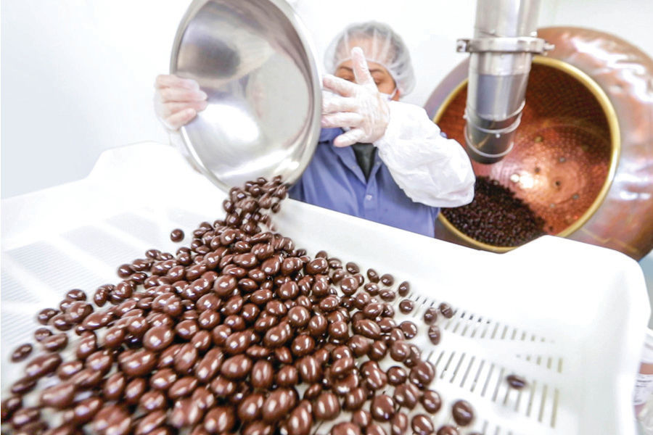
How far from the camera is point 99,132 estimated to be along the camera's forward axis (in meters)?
1.68

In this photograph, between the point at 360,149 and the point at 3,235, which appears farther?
the point at 360,149

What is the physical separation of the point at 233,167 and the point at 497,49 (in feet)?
2.81

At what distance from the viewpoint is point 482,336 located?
1.91 ft

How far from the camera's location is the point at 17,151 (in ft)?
4.35

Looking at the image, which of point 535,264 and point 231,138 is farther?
point 231,138

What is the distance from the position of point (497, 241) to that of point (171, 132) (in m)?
1.31

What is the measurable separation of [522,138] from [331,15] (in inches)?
47.3

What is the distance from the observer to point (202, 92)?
3.33 feet

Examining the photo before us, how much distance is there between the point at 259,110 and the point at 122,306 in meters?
0.67

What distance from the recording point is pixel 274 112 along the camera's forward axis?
1.00 metres

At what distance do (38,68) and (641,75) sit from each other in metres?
2.20

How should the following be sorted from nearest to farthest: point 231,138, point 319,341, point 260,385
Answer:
point 260,385, point 319,341, point 231,138

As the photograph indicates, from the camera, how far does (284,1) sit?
0.75 m

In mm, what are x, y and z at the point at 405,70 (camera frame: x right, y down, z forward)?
(340, -628, 1422)

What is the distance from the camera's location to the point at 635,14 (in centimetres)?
150

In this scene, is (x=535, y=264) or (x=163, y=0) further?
(x=163, y=0)

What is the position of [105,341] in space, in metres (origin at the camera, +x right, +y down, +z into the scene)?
(-0.34, 0.19, 0.51)

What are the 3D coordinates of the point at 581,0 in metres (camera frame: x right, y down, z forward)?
(1.24, -1.05, 1.61)

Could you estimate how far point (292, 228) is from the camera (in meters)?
0.88

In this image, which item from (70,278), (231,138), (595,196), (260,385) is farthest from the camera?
(595,196)

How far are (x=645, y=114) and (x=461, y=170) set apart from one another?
2.03 ft

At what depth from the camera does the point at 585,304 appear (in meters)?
0.55
